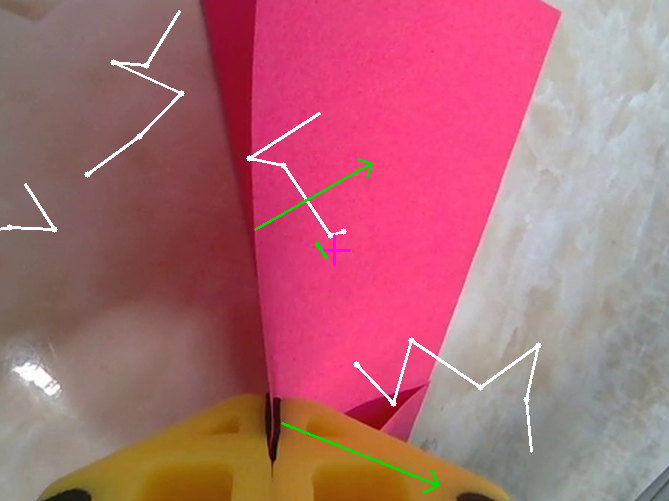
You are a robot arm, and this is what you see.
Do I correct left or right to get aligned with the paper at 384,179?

Right.

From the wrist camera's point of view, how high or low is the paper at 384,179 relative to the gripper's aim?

15 millimetres up.

